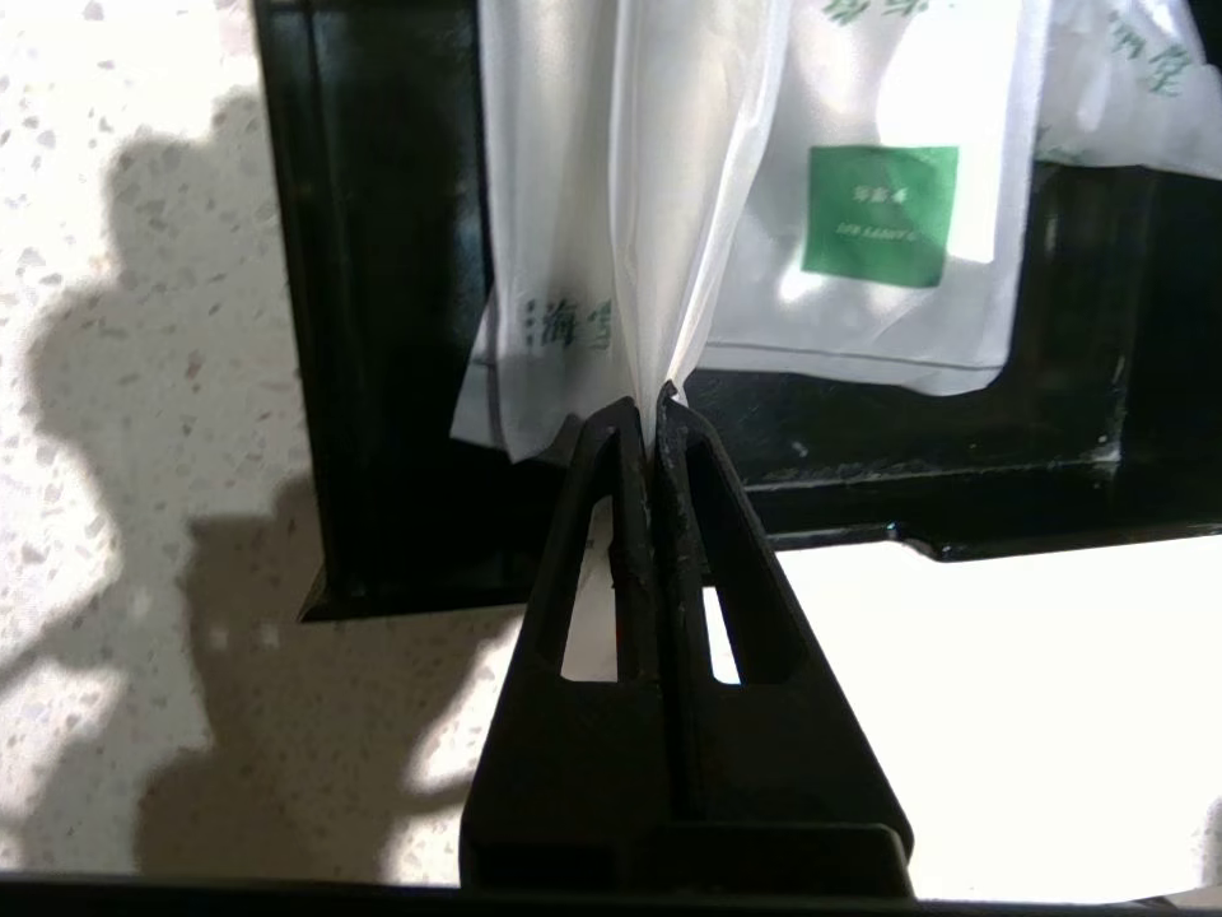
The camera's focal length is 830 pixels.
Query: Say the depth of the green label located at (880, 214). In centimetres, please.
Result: The green label located at (880, 214) sits about 17.1 centimetres away.
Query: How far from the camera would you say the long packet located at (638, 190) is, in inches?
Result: Maybe 5.7 inches.
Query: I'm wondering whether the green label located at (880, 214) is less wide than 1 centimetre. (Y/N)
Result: N
